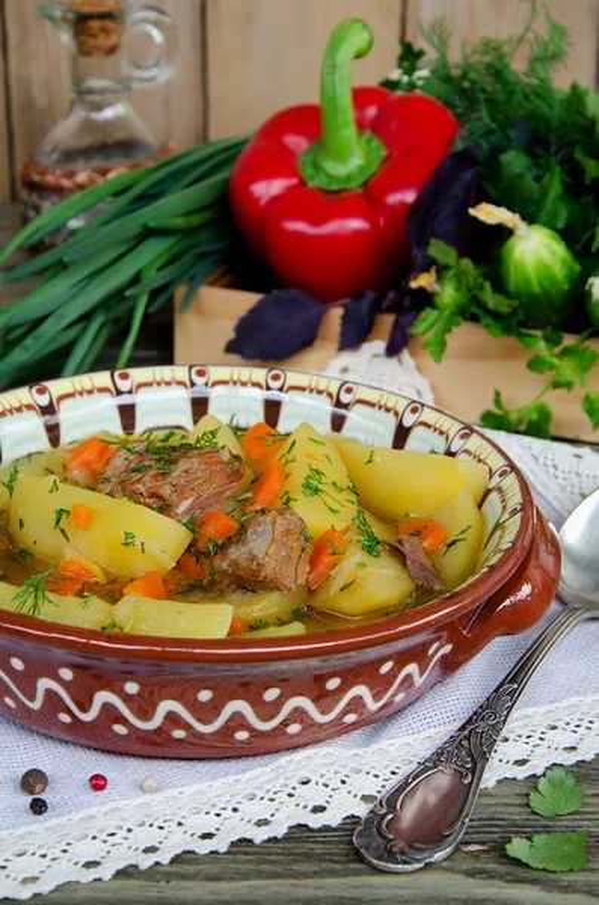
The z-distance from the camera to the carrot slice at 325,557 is 49.4 cm.
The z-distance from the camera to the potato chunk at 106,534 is 49.7 cm.
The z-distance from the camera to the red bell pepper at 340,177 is 74.5 cm.
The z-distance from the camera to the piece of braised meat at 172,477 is 51.6 cm.
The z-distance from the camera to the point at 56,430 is 57.7 cm.
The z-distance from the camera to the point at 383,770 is 46.5 cm.
